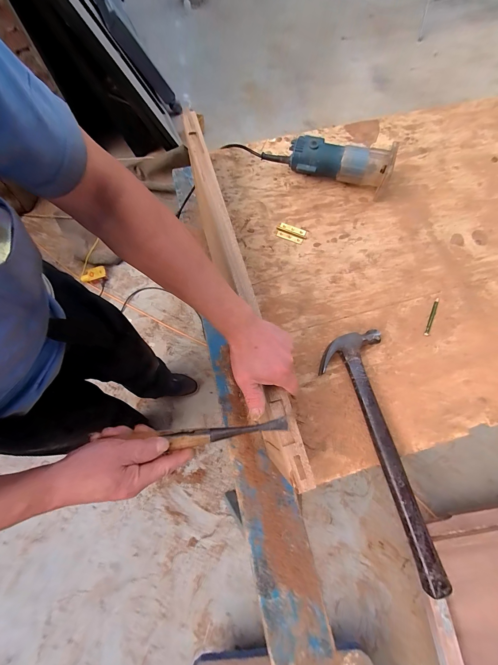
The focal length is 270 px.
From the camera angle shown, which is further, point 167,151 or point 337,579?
point 167,151

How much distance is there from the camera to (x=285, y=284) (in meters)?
0.567

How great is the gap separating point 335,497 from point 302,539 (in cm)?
54.2

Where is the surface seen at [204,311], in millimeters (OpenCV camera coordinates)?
(-57, -28, 348)

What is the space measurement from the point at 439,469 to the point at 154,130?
80.59 inches

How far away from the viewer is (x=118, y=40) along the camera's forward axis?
1.296 m

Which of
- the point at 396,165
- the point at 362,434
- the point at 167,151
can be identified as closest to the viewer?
the point at 362,434

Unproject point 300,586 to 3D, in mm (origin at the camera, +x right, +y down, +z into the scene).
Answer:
(116, 566, 600)

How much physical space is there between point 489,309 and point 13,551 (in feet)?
5.492

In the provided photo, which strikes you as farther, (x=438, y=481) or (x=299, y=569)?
(x=438, y=481)

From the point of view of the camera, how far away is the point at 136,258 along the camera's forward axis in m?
0.324

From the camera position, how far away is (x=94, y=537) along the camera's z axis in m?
1.026

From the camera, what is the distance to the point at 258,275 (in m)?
0.573

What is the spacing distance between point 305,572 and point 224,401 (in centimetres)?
42.4

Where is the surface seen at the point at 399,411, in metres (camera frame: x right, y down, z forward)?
(0.276, 0.144, 0.493)

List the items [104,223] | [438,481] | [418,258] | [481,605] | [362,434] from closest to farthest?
[104,223] → [362,434] → [418,258] → [481,605] → [438,481]

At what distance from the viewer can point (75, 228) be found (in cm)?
131.2

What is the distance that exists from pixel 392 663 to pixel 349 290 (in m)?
1.304

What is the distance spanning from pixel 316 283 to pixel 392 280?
0.161 metres

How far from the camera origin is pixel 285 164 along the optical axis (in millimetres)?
638

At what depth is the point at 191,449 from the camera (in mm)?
333

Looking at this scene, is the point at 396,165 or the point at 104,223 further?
the point at 396,165

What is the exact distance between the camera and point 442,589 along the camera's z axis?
39.1cm
